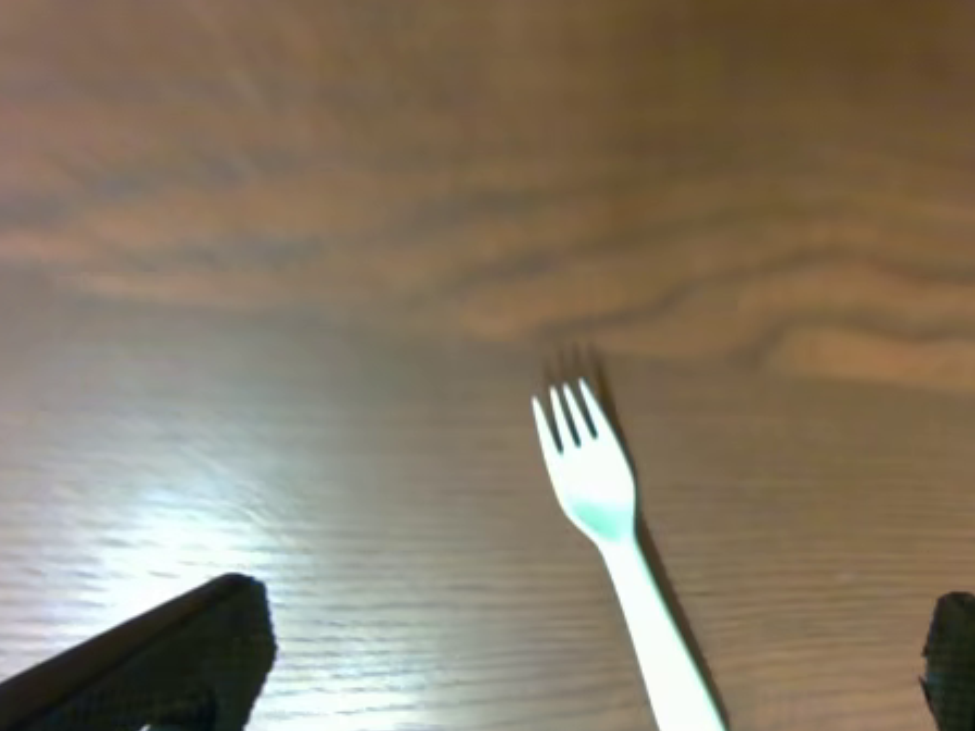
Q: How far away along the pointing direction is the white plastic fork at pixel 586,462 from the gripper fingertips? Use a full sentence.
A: The axial distance from the jaws to the white plastic fork at pixel 586,462 is 13.3 cm.
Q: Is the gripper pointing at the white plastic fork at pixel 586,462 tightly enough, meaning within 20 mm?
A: no
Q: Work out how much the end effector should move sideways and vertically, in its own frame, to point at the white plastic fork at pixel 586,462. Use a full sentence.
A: The sideways and vertical offset from the gripper's axis to the white plastic fork at pixel 586,462 is 0.3 cm to the left and 5.2 cm down.
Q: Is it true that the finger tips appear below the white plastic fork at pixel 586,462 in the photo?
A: Yes.
